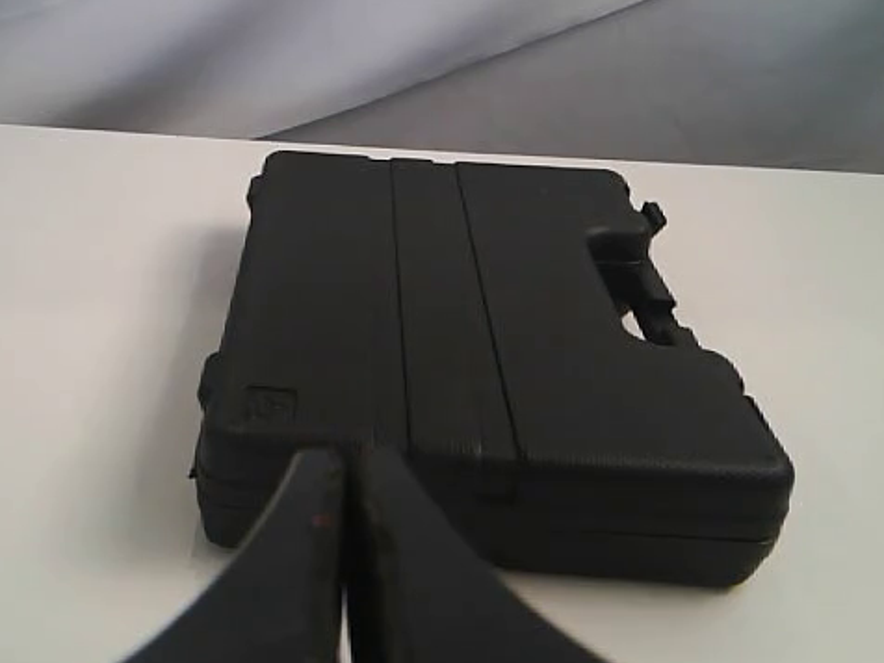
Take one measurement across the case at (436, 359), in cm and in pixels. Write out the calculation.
Actual size ≈ 20.8 cm
Opposite edges: (224, 341), (742, 385)
Size in the image = √((742 - 224)² + (385 - 341)²) = 520 px
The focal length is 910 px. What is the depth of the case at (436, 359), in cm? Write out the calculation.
Depth = focal length × actual size / size in the image = 910 × 20.8 / 520 = 36.4 cm
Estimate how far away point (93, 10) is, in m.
0.91
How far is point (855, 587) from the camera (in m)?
0.35
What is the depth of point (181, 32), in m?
0.92
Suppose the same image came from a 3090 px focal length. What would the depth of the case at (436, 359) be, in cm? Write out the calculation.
Depth = focal length × actual size / size in the image = 3090 × 20.8 / 520 = 123.6 cm
